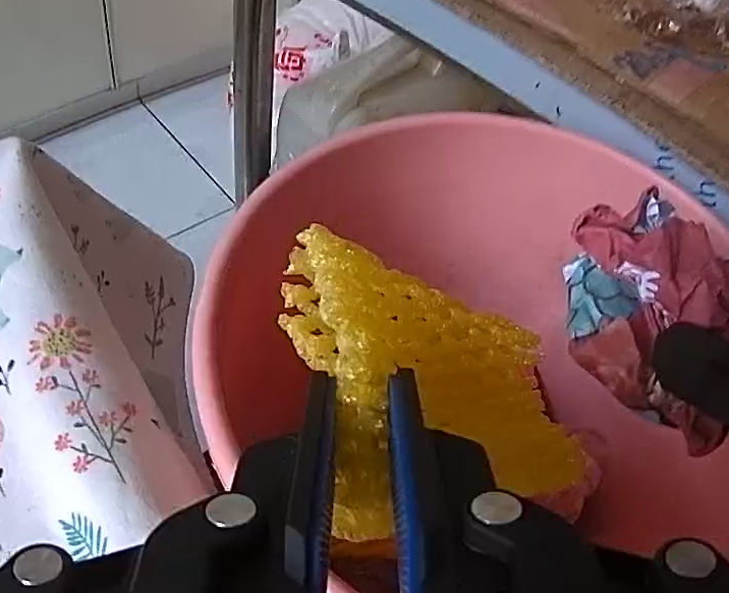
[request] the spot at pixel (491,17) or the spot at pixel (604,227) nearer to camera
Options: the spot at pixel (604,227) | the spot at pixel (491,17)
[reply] the spot at pixel (604,227)
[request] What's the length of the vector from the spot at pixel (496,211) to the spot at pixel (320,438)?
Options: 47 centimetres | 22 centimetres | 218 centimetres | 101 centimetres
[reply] 22 centimetres
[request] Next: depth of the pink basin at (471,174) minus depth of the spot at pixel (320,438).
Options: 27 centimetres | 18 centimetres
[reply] 18 centimetres
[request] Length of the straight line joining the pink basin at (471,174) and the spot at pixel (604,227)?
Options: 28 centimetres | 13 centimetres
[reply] 13 centimetres
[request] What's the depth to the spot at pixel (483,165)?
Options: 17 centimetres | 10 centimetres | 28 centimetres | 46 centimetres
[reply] 28 centimetres
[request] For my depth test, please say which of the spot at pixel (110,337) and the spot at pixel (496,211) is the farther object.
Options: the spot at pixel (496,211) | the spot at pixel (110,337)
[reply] the spot at pixel (496,211)
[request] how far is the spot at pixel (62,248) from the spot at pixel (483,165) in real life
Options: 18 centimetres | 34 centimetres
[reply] 18 centimetres
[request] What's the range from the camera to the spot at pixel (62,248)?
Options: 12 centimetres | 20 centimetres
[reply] 20 centimetres
